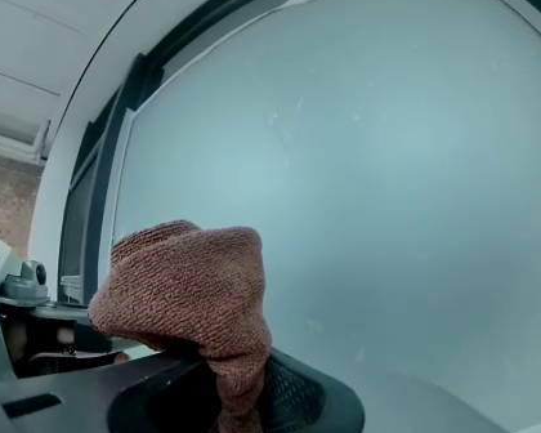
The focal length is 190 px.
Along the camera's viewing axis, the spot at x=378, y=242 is 27.7cm out.
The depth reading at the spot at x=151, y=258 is 6.1cm.
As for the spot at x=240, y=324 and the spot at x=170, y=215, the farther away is the spot at x=170, y=215.
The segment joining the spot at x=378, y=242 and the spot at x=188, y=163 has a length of 50.0cm.
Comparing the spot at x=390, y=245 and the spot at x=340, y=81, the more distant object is the spot at x=340, y=81.
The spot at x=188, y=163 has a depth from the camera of 52.3cm.
